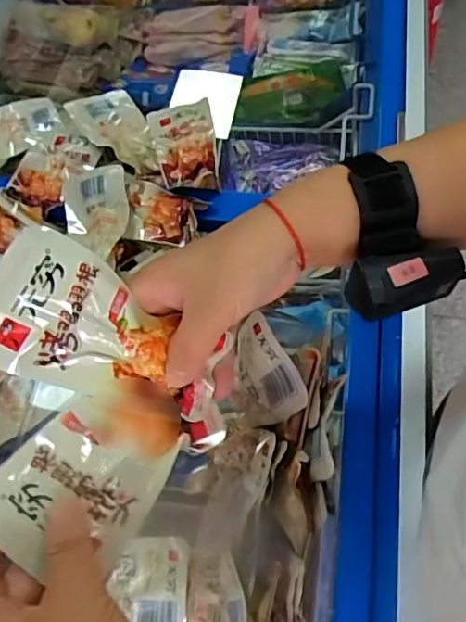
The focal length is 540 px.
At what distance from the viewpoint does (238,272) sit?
0.313 m

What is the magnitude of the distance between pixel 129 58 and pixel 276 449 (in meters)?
0.805

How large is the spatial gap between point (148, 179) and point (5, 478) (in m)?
0.374

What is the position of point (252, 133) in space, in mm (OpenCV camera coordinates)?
(31, -274, 825)

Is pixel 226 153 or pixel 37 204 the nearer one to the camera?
pixel 37 204

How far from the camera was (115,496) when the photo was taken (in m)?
0.309

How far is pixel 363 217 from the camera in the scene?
31.2 cm

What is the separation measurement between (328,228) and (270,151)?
541 mm

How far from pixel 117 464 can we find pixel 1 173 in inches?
17.37

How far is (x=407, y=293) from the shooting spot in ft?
1.013

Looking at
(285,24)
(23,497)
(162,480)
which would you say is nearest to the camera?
(23,497)

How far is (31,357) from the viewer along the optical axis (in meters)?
0.309

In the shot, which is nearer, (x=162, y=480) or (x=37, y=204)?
(x=162, y=480)

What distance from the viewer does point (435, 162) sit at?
31.6 centimetres

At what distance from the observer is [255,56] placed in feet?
2.977

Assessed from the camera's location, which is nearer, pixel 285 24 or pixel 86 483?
pixel 86 483

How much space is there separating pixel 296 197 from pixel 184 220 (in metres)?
0.271

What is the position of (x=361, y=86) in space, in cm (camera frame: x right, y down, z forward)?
(17.8, -31.1, 72.2)

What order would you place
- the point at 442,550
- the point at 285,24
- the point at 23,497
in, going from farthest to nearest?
the point at 285,24
the point at 442,550
the point at 23,497

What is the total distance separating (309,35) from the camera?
2.927 feet

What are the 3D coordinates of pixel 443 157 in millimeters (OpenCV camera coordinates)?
(129, -94, 316)

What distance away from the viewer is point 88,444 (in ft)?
1.020

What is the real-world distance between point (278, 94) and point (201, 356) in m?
0.619
